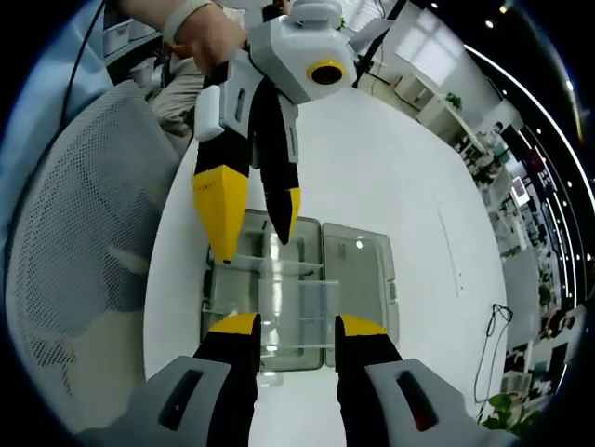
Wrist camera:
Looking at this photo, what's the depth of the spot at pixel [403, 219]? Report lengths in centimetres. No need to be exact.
About 34 cm.
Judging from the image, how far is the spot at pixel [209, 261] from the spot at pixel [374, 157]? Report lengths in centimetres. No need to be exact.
About 39 cm.
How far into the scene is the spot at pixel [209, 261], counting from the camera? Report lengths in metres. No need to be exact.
About 0.16 m.
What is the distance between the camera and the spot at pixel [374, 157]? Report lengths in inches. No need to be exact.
About 16 in.
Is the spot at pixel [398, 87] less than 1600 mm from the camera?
Nope.
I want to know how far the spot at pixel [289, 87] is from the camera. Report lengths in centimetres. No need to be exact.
About 12 cm.
